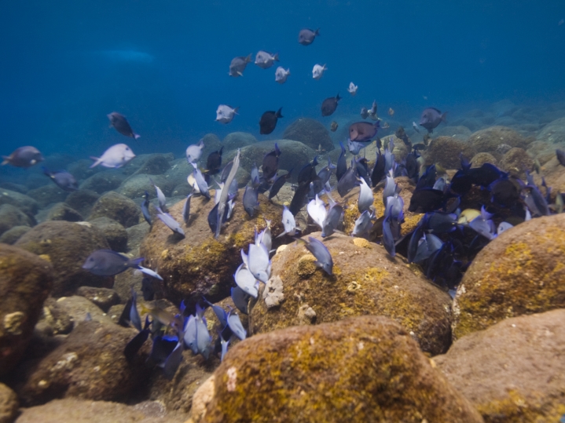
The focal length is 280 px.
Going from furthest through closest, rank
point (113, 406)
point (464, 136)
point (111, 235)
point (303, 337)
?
point (464, 136) > point (111, 235) > point (113, 406) > point (303, 337)

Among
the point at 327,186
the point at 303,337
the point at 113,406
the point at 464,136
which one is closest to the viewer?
the point at 303,337

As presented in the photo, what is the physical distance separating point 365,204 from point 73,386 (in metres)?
4.25

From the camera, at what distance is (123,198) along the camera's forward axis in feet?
37.8

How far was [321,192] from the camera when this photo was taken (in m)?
5.90

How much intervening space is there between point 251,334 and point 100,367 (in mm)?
1824

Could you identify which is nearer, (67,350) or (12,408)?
(12,408)

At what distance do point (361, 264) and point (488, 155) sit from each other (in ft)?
26.3

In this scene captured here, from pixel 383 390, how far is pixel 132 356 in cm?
349

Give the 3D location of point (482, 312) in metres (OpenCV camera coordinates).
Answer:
(1.89, 0.95, 2.58)

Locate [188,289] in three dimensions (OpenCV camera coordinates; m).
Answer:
(-1.56, 1.31, 4.76)

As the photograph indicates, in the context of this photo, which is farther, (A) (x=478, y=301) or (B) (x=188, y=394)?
(B) (x=188, y=394)

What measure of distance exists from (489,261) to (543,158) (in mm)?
9622

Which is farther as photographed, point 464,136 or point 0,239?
point 464,136

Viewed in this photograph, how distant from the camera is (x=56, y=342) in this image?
13.0 ft

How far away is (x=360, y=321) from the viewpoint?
60.9 inches

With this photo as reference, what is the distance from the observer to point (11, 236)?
9740mm

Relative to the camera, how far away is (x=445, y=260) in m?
3.32

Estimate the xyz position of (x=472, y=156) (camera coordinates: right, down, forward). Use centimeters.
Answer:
(687, -199, 991)

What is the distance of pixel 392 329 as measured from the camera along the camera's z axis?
1.52 meters

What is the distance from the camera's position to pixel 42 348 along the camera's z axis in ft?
12.5

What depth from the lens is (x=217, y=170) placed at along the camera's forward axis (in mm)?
5540

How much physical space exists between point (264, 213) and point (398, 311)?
3072 mm
